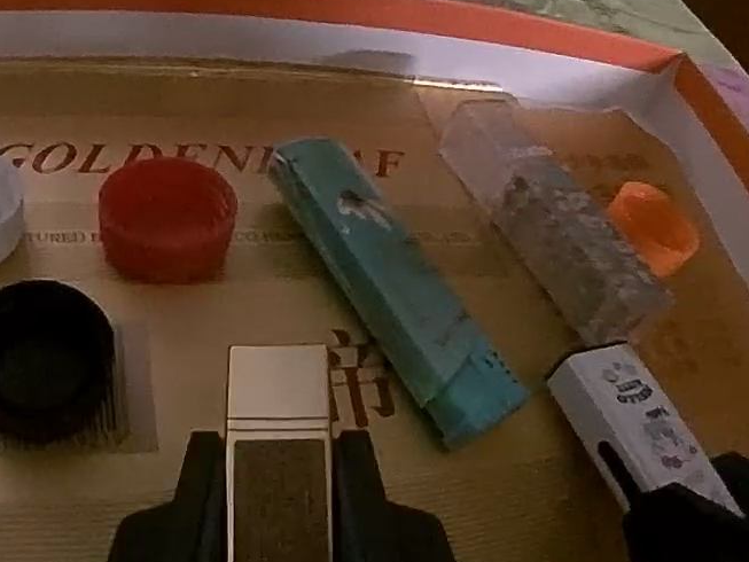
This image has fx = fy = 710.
In reality, the teal box is 21 mm wide.
For the red cap at (166, 211), the width is 29 mm.
In this photo, of the red cap at (166, 211) and the black cap at (33, 351), the more distant one is the red cap.
The teal box has a depth from the camera of 143 mm.
The real-world distance between the teal box at (435, 346) and the black cap at (33, 351) is approximately 80 mm.
